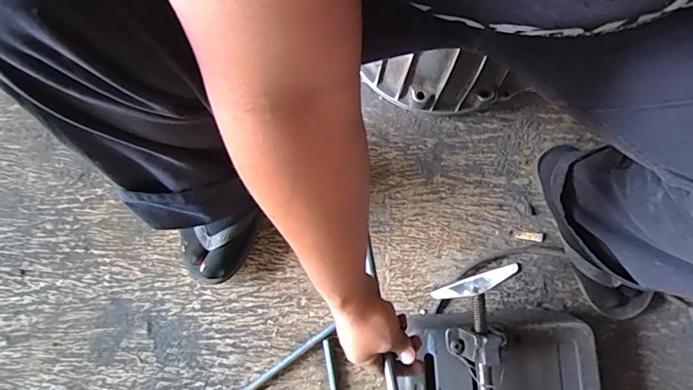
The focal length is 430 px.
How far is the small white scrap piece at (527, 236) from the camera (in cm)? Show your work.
Edges: (510, 234), (545, 238)
Physical size ≈ 5.3 cm
Size in the image = sqrt((545 - 510)^2 + (238 - 234)^2) = 35 px
Distance = focal length * physical size / size in the image = 430 * 5.3 / 35 = 65.1 cm
